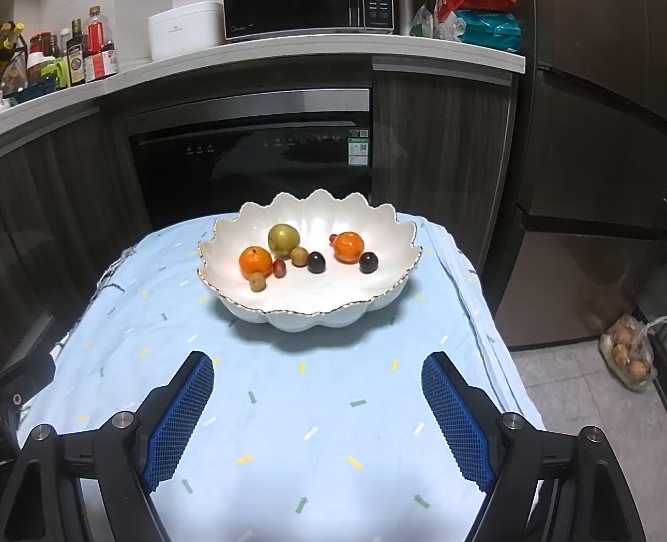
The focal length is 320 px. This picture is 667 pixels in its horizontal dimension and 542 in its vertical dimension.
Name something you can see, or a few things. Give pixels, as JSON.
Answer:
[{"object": "scalloped bowl", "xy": [230, 295]}]

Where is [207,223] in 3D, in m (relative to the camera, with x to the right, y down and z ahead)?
(-0.239, -0.091, 0.574)

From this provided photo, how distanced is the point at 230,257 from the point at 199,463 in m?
0.282

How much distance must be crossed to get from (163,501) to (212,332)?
0.684ft

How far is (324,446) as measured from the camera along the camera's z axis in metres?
0.247

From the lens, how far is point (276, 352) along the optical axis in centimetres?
33.6

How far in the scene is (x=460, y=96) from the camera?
0.567 metres

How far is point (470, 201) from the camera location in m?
0.717

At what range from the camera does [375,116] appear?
60.9 cm

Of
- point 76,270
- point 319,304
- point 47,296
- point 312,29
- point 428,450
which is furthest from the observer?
point 312,29

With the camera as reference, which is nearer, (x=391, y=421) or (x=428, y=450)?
(x=428, y=450)

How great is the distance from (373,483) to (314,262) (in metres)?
0.288

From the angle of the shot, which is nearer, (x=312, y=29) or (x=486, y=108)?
(x=486, y=108)

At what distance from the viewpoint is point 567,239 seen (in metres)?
0.623

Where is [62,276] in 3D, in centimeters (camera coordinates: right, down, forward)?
(-55.3, 1.6, 48.2)

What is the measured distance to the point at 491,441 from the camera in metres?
0.067

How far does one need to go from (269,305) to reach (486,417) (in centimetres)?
33.2

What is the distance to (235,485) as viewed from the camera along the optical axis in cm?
21.2
